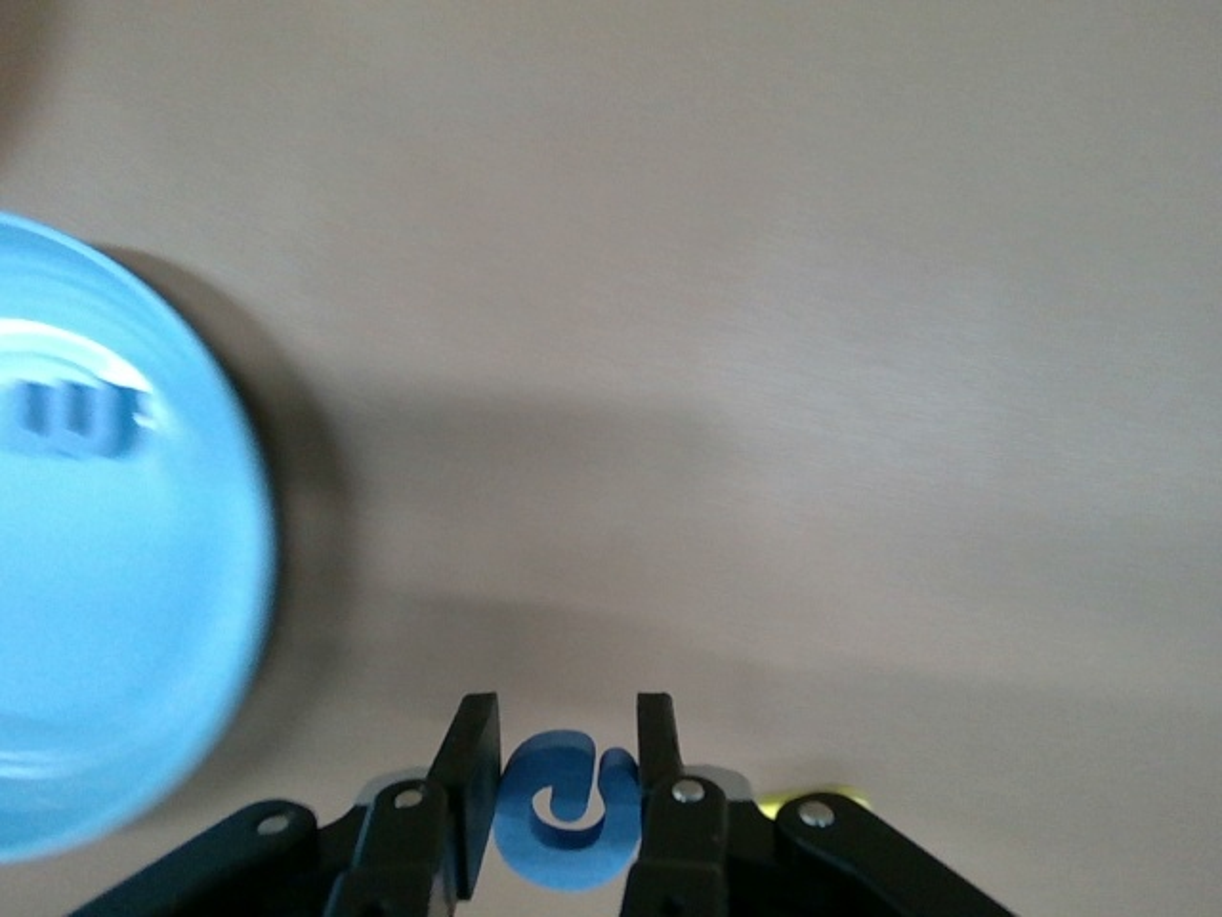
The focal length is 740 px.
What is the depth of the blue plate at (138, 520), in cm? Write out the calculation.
Real size ~ 15.5 cm
Edge pixels: (137, 281), (137, 814)
Size in pixels = 814 - 281 = 533 px
Depth = focal length * real size / size in pixels = 740 * 15.5 / 533 = 21.5 cm
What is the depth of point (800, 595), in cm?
23.1
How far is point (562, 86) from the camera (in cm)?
22.3
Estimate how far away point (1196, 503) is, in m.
0.22
